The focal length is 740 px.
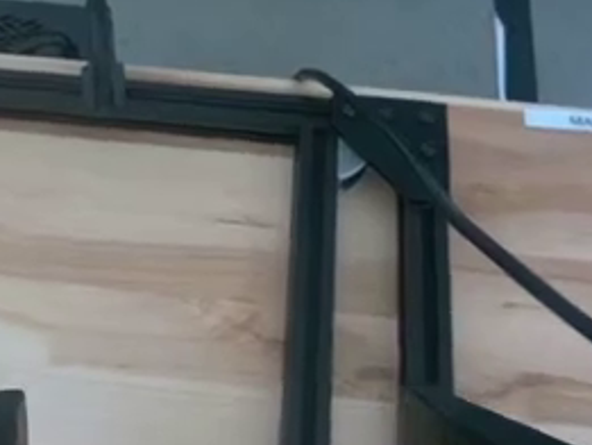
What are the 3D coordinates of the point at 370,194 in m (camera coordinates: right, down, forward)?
(0.037, -0.014, 0.413)

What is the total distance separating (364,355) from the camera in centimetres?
37.0

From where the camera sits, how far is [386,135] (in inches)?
15.78

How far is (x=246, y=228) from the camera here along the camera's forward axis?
0.390m

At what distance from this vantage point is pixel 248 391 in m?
0.350

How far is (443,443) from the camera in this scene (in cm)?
9.5

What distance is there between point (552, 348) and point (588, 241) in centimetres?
6.6

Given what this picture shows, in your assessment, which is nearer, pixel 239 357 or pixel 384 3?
pixel 239 357

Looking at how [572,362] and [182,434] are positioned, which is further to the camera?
[572,362]

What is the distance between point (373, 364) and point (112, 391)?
0.127 meters

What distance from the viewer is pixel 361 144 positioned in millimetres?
401

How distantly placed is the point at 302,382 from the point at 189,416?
55 mm

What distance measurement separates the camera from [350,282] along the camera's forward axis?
38.7 centimetres

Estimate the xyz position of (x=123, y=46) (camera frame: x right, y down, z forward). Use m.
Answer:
(-0.354, -0.358, 1.493)

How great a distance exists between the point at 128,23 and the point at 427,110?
1234 mm

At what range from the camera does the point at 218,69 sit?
150.5 centimetres

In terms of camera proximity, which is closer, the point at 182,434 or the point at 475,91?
the point at 182,434

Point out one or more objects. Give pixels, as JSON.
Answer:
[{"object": "cable", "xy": [554, 300]}]
